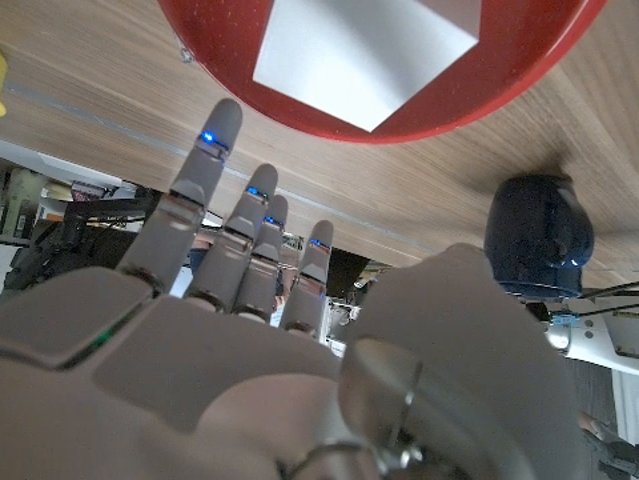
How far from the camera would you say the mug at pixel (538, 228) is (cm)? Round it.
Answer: 27 cm
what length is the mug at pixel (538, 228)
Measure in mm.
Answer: 119 mm
